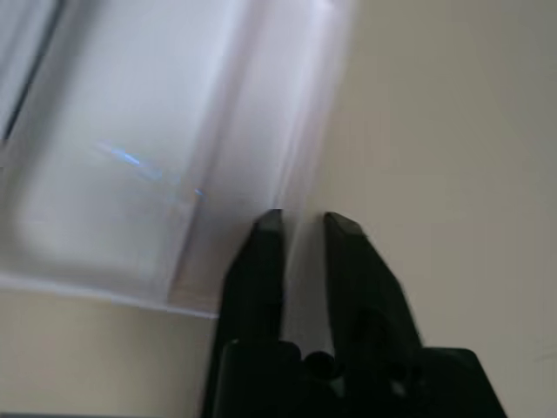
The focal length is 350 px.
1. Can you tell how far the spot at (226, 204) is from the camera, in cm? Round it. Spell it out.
twelve centimetres
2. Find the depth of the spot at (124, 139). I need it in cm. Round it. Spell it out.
twelve centimetres
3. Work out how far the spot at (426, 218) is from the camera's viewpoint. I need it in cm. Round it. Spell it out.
thirteen centimetres
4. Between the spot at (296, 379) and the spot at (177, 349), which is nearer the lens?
the spot at (296, 379)
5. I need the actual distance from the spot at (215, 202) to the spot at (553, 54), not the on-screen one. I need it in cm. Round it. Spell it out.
fifteen centimetres
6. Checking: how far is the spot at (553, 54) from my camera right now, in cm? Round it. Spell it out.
fourteen centimetres
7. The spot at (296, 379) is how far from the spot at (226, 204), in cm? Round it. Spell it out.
eight centimetres
